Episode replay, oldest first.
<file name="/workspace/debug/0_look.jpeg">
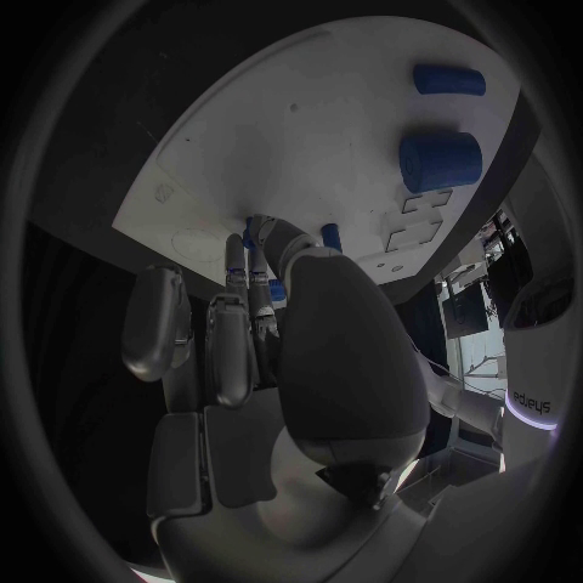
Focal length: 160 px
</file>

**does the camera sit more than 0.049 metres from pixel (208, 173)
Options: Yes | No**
Yes

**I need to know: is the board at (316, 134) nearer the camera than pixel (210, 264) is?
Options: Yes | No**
Yes

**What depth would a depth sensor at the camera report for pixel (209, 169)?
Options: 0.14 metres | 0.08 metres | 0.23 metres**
0.08 metres

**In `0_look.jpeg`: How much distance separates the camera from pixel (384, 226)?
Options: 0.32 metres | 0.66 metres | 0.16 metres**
0.16 metres

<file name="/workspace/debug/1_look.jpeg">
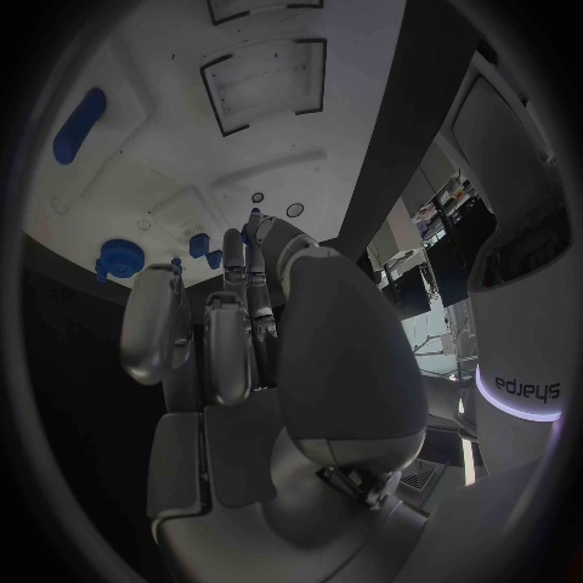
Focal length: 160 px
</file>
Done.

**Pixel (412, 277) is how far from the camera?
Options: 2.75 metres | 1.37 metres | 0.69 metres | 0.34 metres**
1.37 metres

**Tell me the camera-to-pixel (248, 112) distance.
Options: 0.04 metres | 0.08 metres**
0.08 metres

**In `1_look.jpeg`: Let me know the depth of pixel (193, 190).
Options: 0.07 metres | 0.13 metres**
0.13 metres

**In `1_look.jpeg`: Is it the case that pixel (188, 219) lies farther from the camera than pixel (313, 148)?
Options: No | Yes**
Yes

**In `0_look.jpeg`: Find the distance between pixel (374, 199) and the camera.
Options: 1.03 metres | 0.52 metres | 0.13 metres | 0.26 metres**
0.13 metres

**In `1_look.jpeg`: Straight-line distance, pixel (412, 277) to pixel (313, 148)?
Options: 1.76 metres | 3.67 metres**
1.76 metres

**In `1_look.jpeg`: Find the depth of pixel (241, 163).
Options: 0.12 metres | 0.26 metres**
0.12 metres

